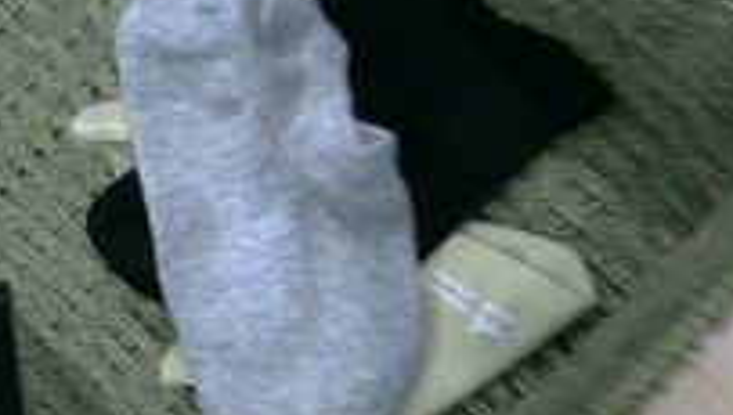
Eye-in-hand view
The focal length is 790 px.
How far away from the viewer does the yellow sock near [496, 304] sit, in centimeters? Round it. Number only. 23
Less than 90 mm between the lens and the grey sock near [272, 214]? nope
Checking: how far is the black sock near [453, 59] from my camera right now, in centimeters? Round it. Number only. 25
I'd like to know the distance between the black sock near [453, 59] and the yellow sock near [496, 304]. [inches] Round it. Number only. 3
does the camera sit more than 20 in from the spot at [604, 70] nope
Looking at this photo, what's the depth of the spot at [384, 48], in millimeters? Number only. 247
